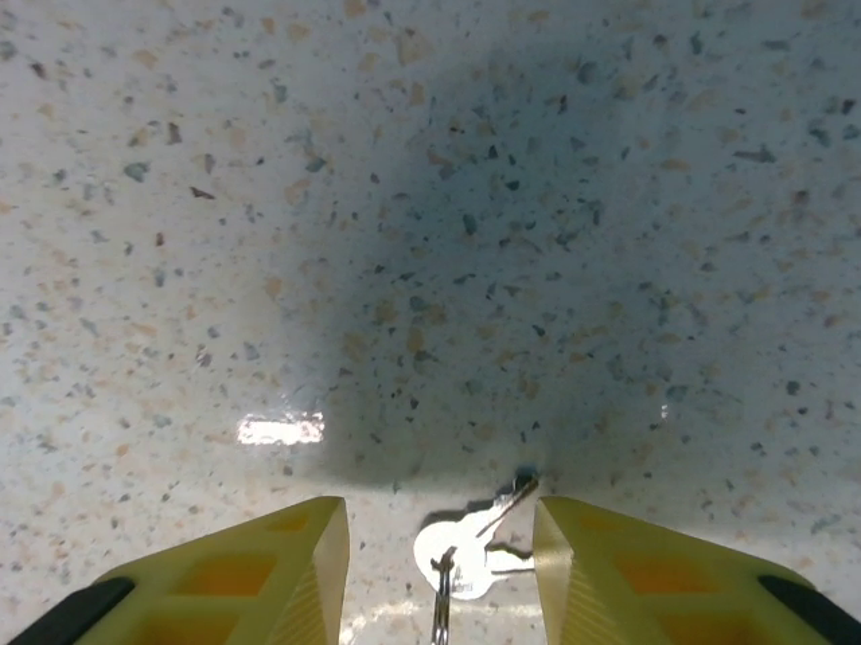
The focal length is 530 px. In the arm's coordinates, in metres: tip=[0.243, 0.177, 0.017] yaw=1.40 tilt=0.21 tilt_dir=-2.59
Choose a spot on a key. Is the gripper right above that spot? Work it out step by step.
Key: at (467, 554)
Going straight down, the gripper lands at: (446, 496)
Error right in the picture ≈ 0.004 m
Error up in the picture ≈ -0.013 m
Picture right, in the arm's axes = (cos(yaw), sin(yaw)) = (cos(1.40), sin(1.40)) = (0.170, 0.985)
Picture up, in the arm's axes = (-sin(yaw), cos(yaw)) = (-0.985, 0.170)
Move = error right * picture right + error up * picture up = 0.004 * (0.170, 0.985) + (-0.013) * (-0.985, 0.170) = (0.013, 0.002) m
Target = tip + move = (0.243, 0.177) + (0.013, 0.002) = (0.256, 0.179) m
Length of the move = sqrt(0.013^2 + 0.002^2) = 0.013 m
Lined up (within 0.02 m)? 0.013 < 0.02, so yes
